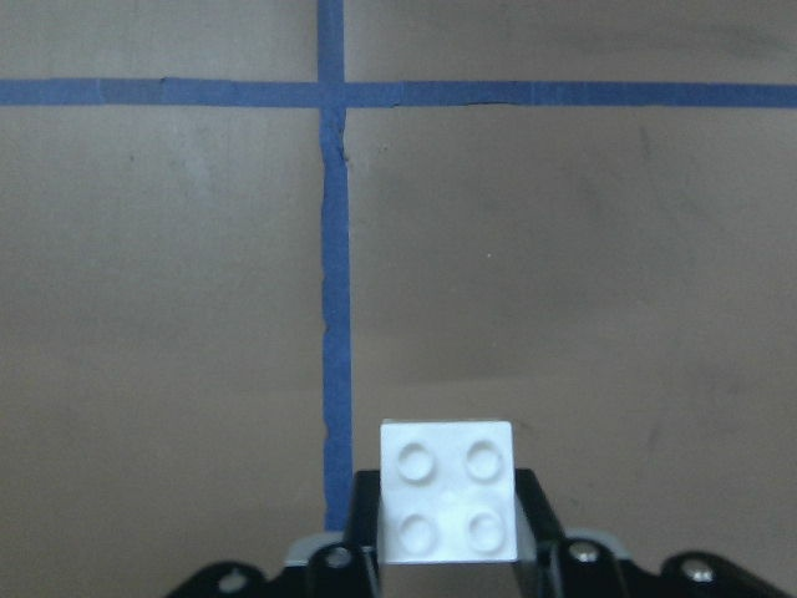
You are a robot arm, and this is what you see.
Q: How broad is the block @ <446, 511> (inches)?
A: Around 1.2 in, I'd say.
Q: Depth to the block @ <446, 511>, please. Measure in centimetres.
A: 13.8 cm from the camera.
